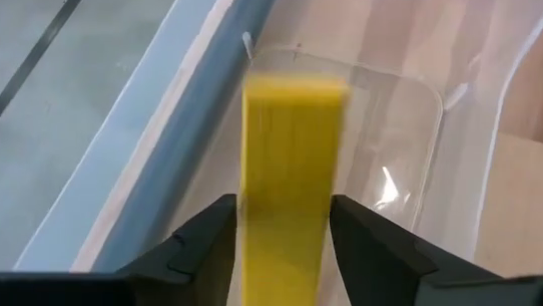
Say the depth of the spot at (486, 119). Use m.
Somewhere near 0.185 m.
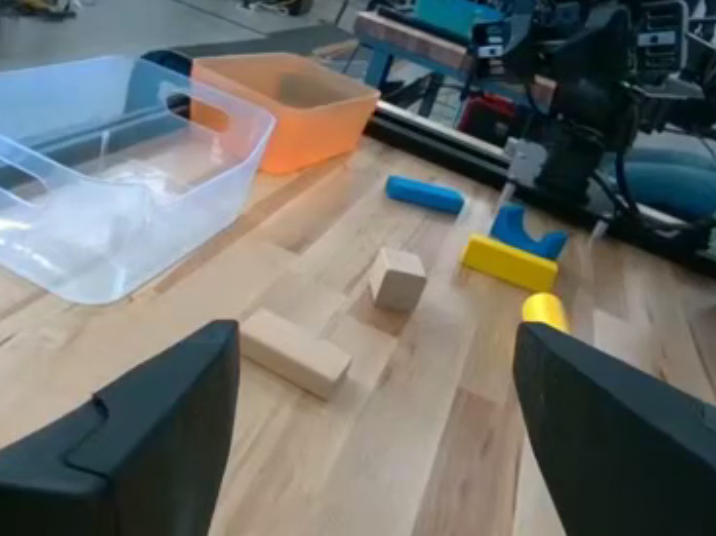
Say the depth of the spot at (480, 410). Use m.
Somewhere near 0.374 m.
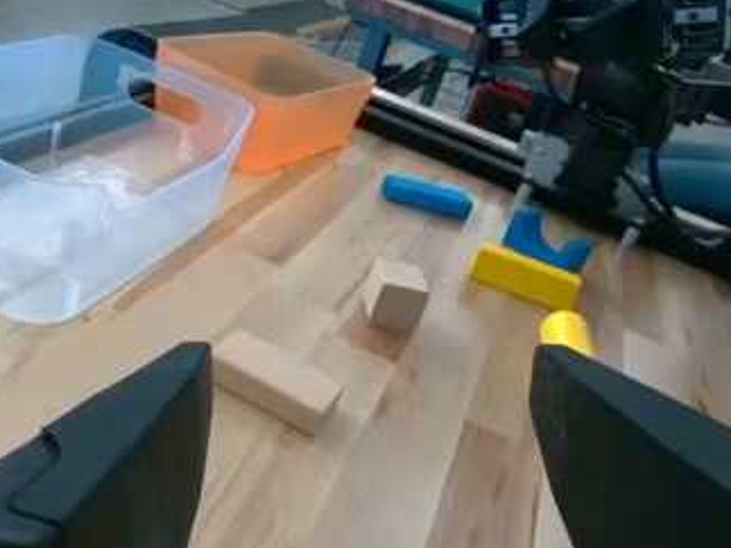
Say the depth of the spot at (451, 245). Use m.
Somewhere near 0.574 m.
